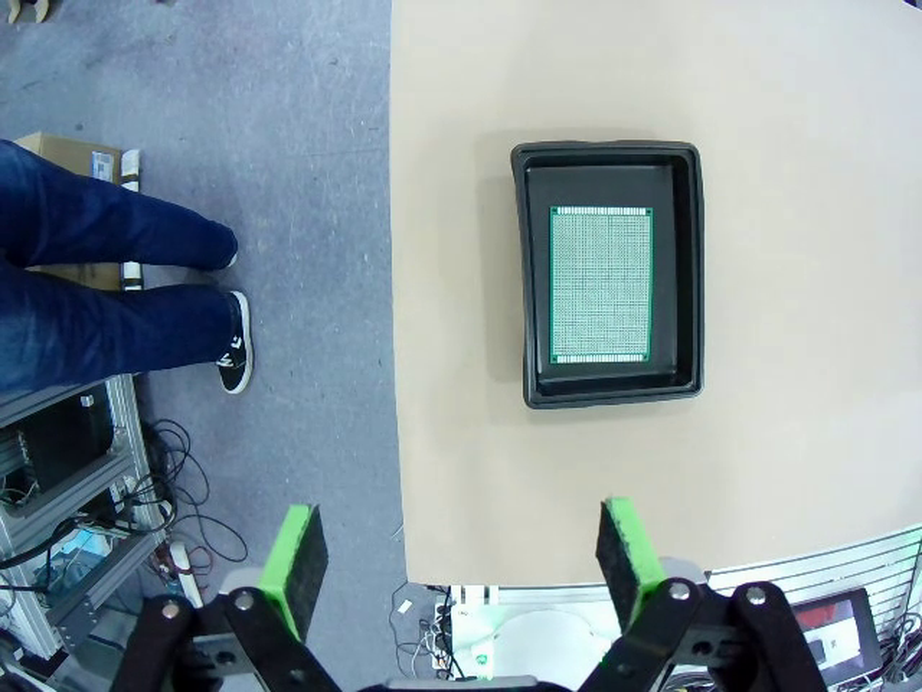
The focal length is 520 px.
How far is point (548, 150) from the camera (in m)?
0.336
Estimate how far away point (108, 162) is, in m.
1.175
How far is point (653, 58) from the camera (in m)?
0.343
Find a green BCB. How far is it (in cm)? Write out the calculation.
Position in the image: (601, 283)
Edge pixels: (601, 363), (602, 207)
Apparent size = √((602 − 601)² + (363 − 207)²) = 156 px
Physical size ≈ 12.0 cm
Distance = focal length × physical size / apparent size = 520 × 12.0 / 156 = 40.0 cm
